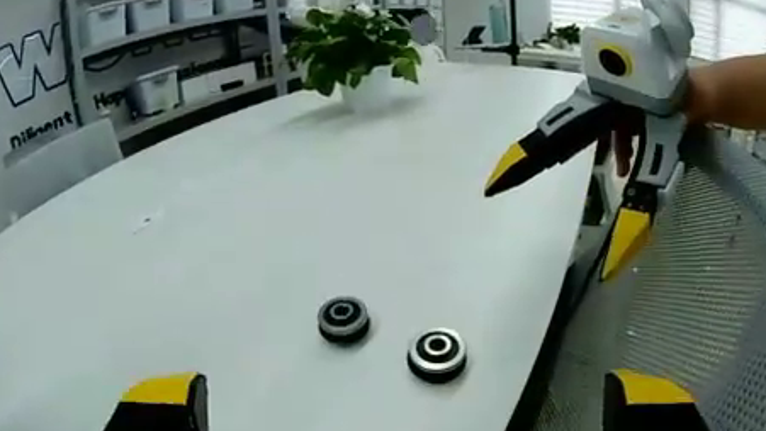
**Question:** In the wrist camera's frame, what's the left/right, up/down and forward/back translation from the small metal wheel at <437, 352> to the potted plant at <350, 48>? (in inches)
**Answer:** 7.5 inches to the left, then 20.4 inches up, then 22.8 inches forward

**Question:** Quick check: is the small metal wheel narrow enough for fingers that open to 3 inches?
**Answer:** Yes

